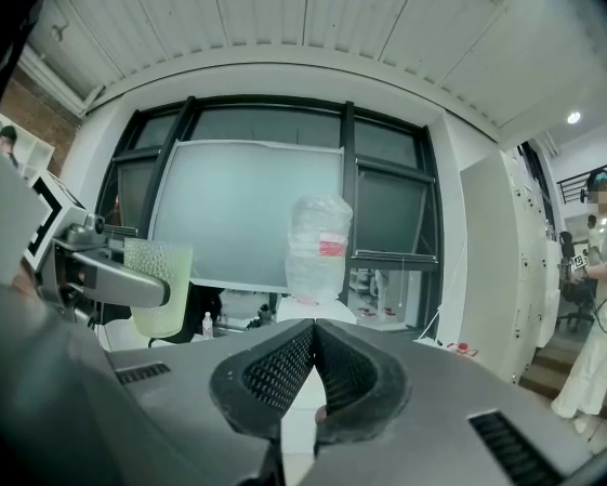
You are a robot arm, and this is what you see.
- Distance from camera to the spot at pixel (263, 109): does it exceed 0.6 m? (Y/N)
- Y.
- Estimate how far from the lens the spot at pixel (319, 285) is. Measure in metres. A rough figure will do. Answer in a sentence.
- The depth of the spot at pixel (319, 285) is 0.6 m.
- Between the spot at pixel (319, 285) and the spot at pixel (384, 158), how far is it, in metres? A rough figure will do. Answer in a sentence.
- The actual distance between the spot at pixel (384, 158) and the spot at pixel (319, 285) is close to 1.6 m.
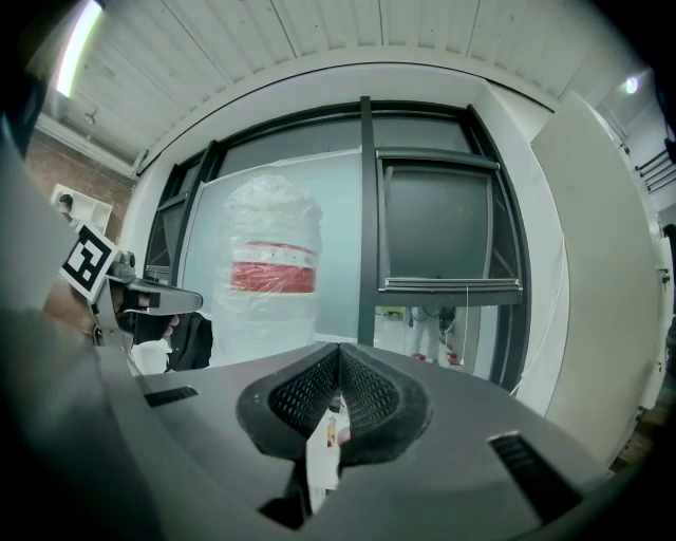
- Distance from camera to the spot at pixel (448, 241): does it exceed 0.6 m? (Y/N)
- Y.
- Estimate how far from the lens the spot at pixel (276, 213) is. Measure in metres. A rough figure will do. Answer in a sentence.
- The depth of the spot at pixel (276, 213) is 0.3 m.
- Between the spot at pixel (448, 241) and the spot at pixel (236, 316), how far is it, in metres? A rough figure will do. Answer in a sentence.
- The actual distance between the spot at pixel (236, 316) and the spot at pixel (448, 241) is close to 1.1 m.
